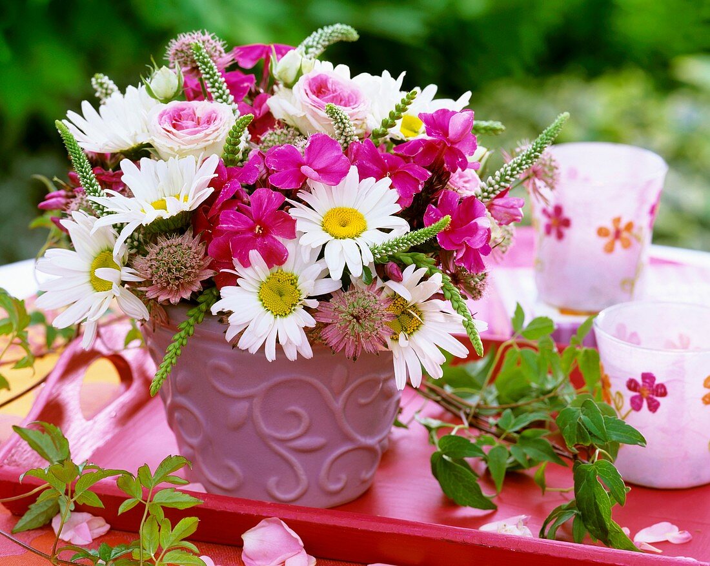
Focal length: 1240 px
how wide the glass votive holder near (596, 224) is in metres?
Approx. 0.083 m

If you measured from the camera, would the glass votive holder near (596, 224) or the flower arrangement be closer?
The flower arrangement

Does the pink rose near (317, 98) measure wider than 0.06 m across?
No

